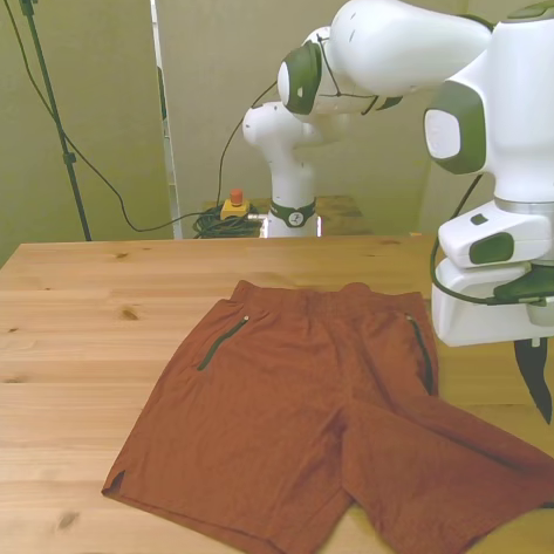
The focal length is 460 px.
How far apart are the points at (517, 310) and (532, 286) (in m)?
0.023
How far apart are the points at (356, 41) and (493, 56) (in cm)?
26.4
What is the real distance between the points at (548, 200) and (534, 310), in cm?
9.9
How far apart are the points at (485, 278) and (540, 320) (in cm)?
5.9
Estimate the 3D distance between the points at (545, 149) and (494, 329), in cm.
15.2
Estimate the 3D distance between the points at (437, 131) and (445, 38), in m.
0.188
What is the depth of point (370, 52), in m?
0.565
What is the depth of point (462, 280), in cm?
38.0
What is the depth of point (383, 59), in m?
0.561
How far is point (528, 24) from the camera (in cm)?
31.2
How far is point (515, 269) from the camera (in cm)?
36.4
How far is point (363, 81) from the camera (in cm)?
59.8
